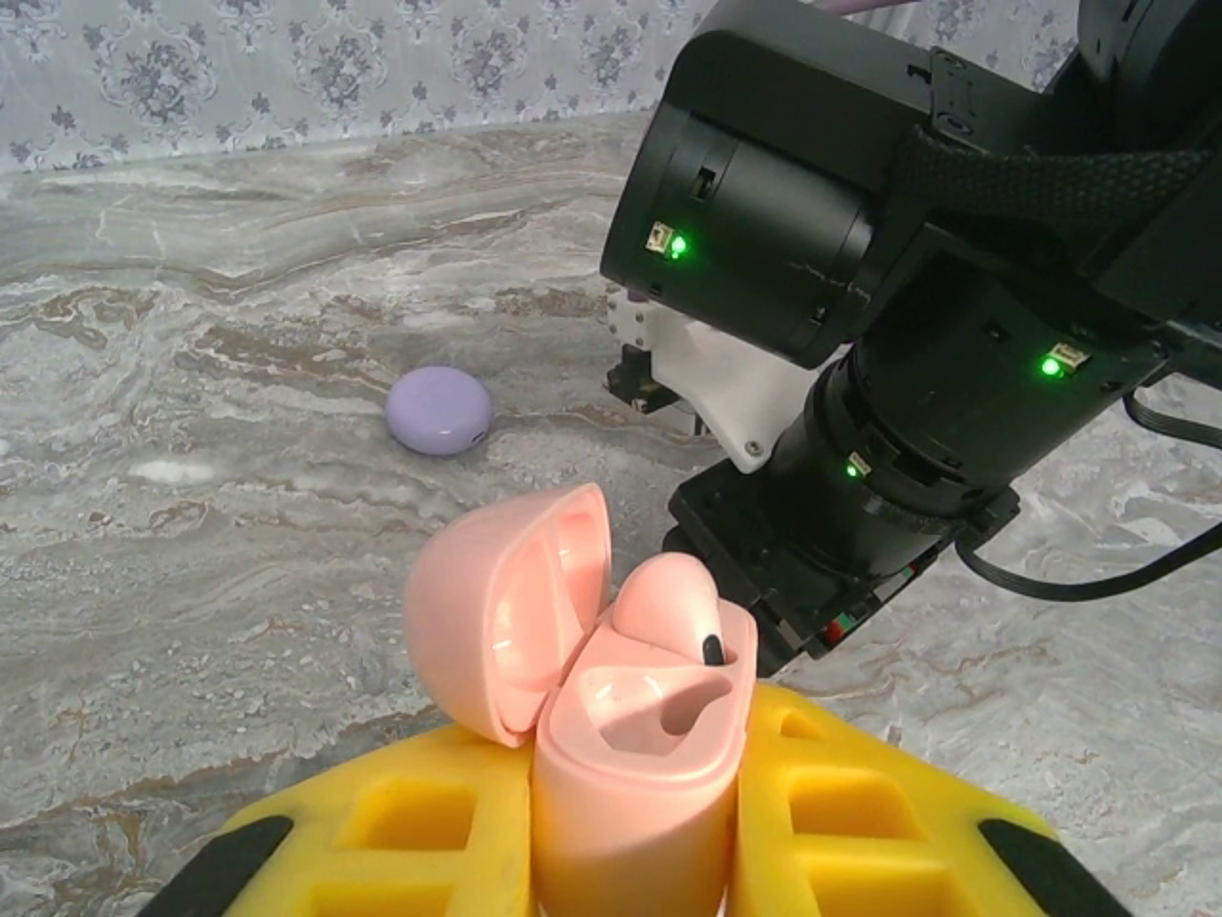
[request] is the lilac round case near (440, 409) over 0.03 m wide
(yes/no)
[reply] yes
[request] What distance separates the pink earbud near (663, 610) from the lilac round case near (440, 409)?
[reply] approx 0.282 m
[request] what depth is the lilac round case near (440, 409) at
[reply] The camera is 0.352 m from the lilac round case near (440, 409).
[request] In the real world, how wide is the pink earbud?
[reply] 0.012 m wide.
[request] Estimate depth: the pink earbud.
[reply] About 0.087 m.
